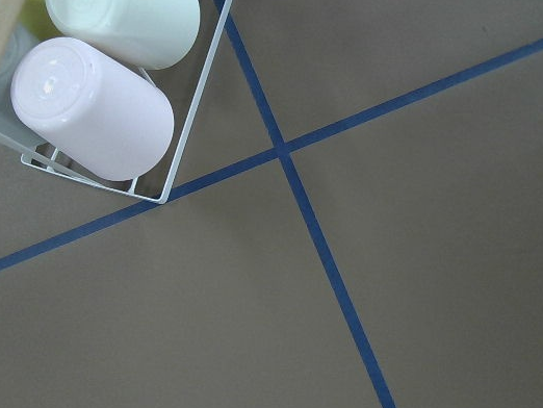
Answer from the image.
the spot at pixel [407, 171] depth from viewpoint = 40.6 centimeters
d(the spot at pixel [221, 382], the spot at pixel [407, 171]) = 23.0 centimeters
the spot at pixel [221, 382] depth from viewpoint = 39.0 centimeters
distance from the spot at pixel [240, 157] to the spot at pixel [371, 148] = 11.3 centimeters
